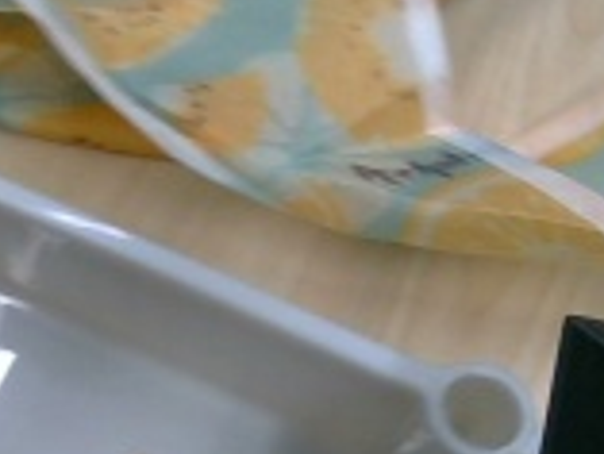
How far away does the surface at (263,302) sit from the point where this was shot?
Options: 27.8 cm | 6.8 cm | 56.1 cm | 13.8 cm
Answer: 13.8 cm
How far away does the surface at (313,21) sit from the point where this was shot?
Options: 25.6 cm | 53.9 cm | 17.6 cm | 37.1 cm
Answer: 17.6 cm
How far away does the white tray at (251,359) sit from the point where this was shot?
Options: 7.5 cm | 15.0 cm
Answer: 15.0 cm
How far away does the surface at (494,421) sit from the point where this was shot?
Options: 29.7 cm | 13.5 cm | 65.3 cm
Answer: 13.5 cm
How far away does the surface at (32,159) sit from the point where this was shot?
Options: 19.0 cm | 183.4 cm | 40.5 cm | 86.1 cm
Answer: 19.0 cm
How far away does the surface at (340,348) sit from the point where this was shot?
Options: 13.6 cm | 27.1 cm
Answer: 13.6 cm
